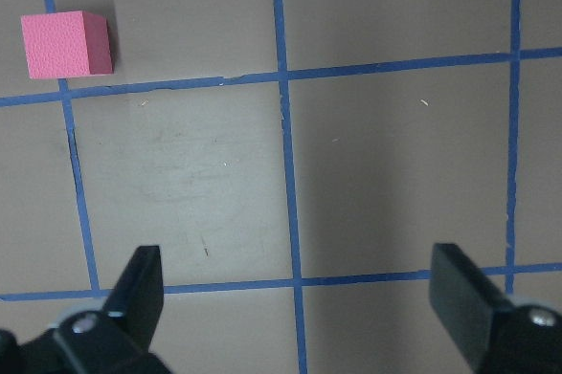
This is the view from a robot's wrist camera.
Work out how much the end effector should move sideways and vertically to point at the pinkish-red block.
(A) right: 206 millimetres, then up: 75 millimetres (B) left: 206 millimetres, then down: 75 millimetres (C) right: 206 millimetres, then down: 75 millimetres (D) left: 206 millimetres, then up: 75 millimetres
(D) left: 206 millimetres, then up: 75 millimetres
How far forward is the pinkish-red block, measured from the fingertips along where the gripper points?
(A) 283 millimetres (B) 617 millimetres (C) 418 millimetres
(A) 283 millimetres
